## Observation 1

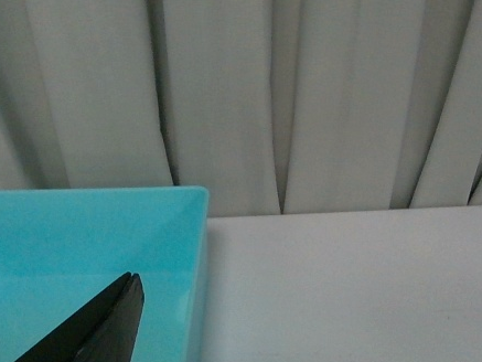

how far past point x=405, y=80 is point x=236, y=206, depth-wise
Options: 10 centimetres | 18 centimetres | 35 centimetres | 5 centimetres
10 centimetres
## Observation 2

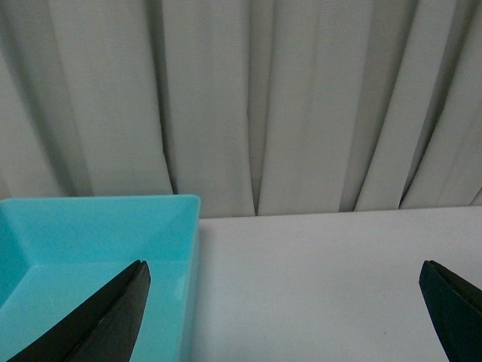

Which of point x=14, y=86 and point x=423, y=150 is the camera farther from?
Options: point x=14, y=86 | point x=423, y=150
point x=423, y=150
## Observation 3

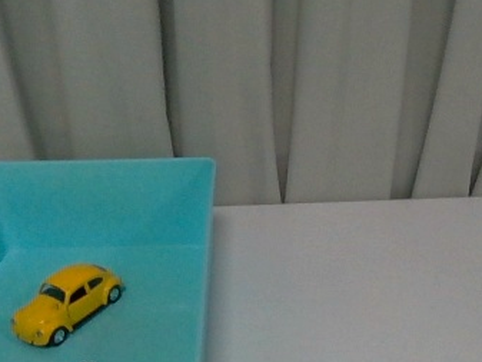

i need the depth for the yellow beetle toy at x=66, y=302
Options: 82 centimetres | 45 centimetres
45 centimetres
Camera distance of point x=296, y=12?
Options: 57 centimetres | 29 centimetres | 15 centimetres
57 centimetres
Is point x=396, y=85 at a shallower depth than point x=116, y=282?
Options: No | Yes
No
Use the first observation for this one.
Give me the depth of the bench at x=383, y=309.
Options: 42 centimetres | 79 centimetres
42 centimetres
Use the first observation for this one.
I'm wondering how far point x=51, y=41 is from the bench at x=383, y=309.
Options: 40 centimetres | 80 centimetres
40 centimetres
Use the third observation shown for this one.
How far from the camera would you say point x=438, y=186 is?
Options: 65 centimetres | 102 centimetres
65 centimetres
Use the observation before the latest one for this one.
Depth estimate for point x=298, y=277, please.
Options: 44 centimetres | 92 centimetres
44 centimetres
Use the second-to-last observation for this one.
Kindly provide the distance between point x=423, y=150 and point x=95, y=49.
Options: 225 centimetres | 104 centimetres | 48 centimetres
48 centimetres
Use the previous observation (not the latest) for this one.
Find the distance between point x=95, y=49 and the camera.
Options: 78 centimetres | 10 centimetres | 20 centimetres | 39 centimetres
39 centimetres
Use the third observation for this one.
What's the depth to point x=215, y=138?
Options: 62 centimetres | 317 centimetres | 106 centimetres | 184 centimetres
62 centimetres
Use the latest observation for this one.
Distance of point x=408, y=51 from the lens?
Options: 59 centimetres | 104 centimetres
59 centimetres
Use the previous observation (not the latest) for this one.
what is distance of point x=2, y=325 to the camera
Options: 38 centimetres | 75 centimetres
38 centimetres
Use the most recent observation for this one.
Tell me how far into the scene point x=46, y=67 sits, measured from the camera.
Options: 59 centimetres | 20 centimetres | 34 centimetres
59 centimetres
